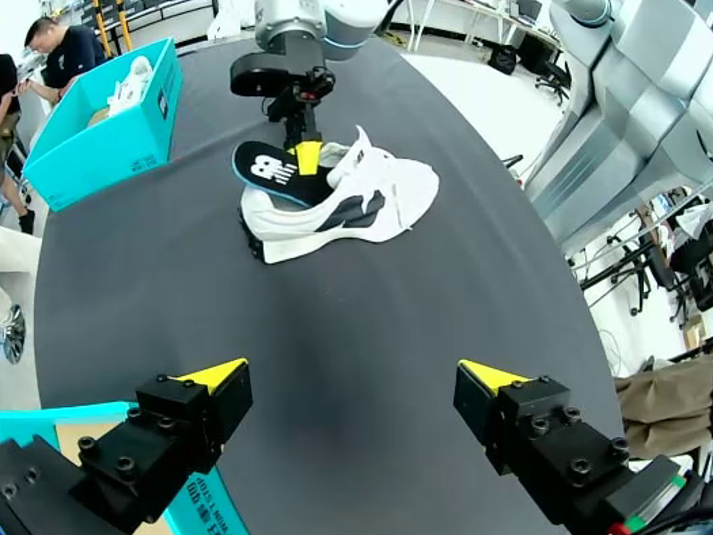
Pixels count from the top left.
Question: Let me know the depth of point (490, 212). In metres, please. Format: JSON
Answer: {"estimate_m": 0.466}

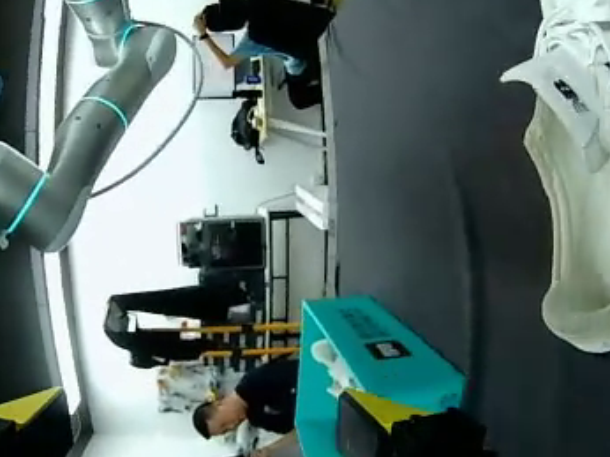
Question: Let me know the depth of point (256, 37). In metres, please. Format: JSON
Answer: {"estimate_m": 1.983}

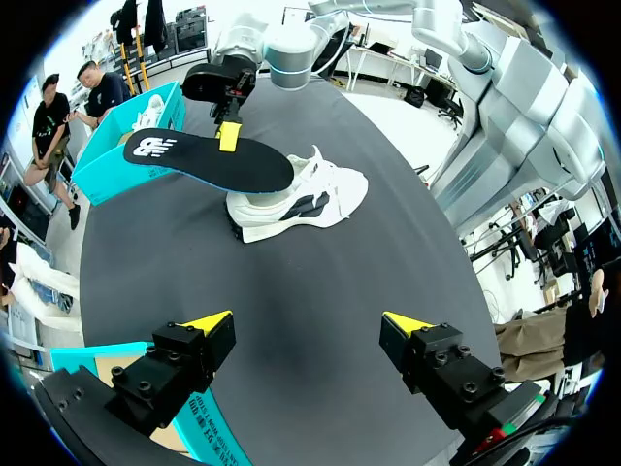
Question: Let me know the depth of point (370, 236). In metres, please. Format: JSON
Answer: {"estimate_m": 0.411}

